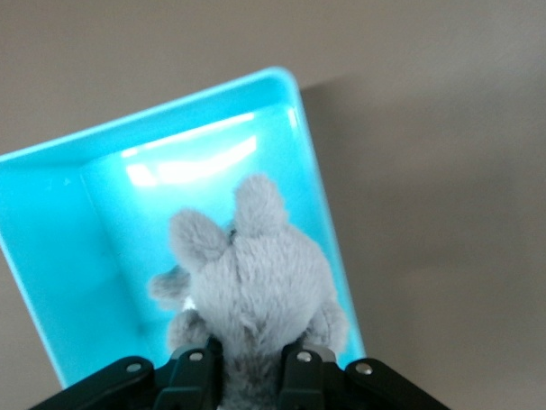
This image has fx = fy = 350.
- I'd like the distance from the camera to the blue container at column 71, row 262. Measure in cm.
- 31.7 centimeters
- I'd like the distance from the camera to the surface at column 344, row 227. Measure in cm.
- 32.9 centimeters
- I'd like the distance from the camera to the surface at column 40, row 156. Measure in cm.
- 27.5 centimeters
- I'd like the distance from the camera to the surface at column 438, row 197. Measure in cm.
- 31.4 centimeters
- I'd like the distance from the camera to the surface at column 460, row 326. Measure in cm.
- 33.5 centimeters
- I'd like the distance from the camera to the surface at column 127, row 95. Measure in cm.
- 33.0 centimeters
